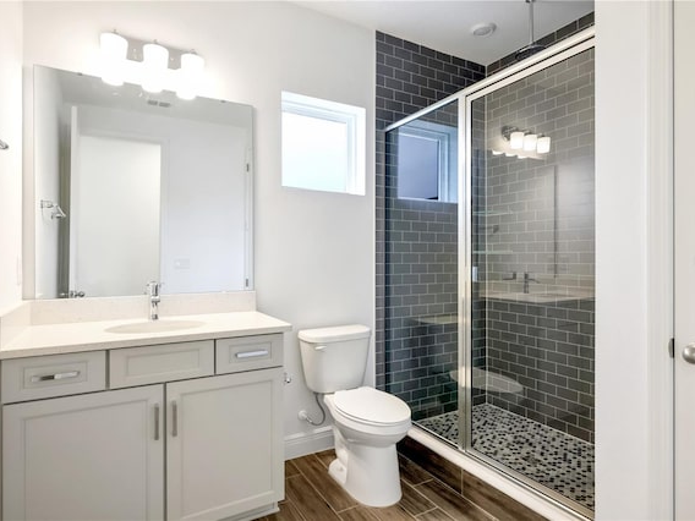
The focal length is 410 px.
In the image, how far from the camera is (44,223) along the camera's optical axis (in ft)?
6.07

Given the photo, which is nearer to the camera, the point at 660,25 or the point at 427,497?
the point at 660,25

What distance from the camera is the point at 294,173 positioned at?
2.56 m

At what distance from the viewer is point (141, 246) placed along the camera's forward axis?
2052mm

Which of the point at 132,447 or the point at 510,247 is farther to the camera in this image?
the point at 510,247

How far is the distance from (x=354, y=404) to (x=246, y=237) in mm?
1047

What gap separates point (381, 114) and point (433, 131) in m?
0.40

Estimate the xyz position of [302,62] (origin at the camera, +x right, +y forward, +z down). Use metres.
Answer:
(-0.26, 2.45, -1.17)

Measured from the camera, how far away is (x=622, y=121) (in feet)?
4.42

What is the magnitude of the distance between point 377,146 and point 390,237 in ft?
1.98

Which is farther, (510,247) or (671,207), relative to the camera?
(510,247)

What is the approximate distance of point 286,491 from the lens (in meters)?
2.09

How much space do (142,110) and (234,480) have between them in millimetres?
1787

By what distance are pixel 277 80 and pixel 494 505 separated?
244 cm

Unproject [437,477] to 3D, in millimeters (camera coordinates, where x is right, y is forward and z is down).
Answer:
(476, 2193, 1149)

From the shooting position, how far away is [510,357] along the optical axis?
8.21 ft

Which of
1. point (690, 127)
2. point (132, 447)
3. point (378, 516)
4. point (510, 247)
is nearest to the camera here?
point (690, 127)

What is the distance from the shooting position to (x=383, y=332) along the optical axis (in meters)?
2.73

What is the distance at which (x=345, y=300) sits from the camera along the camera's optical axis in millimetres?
2582

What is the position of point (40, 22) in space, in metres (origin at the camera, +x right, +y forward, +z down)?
(-1.37, 1.85, -1.07)

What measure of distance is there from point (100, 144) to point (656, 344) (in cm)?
238

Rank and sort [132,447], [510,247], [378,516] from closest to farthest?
[132,447] → [378,516] → [510,247]

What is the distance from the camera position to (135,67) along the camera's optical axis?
2.04m
